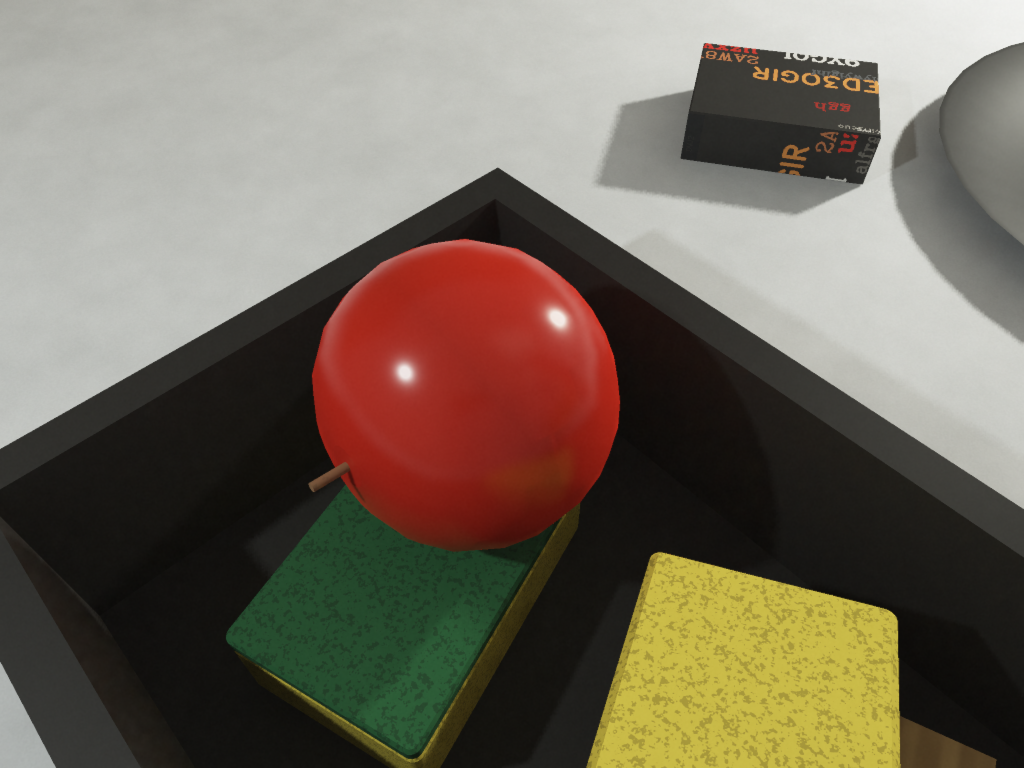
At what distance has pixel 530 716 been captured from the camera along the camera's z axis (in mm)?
238

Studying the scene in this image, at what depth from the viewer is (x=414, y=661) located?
21.3cm

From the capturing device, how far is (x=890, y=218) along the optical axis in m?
0.383

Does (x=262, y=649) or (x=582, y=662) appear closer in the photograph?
(x=262, y=649)

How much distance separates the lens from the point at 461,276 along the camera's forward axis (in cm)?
18.6

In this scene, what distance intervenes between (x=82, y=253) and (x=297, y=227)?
9.9cm

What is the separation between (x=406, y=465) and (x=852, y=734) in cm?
10.8

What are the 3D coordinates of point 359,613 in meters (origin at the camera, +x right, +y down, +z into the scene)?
(-0.042, 0.063, 0.222)

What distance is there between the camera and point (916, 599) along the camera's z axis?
22.7 centimetres

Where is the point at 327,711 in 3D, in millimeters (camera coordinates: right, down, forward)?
(-49, 87, 214)

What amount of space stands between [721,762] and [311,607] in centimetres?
11.7

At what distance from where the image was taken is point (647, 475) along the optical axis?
0.290 meters

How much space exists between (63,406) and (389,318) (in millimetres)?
202

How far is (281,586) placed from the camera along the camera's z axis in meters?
0.227

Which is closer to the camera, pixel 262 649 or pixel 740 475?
pixel 262 649

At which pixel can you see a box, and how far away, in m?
(784, 113), 0.391 m

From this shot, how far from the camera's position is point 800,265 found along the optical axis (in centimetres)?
36.3

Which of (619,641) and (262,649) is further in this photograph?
(619,641)
